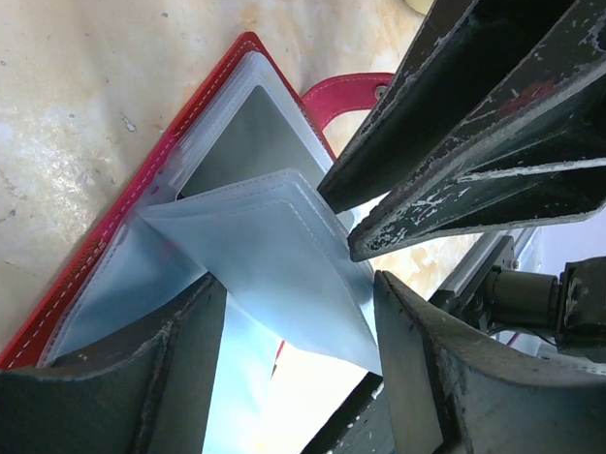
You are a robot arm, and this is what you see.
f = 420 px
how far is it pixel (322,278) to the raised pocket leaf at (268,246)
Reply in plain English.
Straight-line distance, pixel (322,278) to the raised pocket leaf at (268,246): 2.1 cm.
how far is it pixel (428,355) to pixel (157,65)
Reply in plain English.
Straight-line distance, pixel (428,355) to pixel (157,65): 12.2 cm.
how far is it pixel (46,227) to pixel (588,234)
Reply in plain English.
Straight-line distance, pixel (46,227) to pixel (588,234): 75.1 cm.
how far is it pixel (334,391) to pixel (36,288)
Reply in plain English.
Straight-line distance, pixel (334,391) to pixel (36,288): 17.4 cm.
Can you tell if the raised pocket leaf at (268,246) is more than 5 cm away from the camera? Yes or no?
yes
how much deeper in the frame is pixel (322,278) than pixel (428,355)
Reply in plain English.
Subtracting the depth of pixel (428,355) from that of pixel (322,278) gives 4.8 cm.
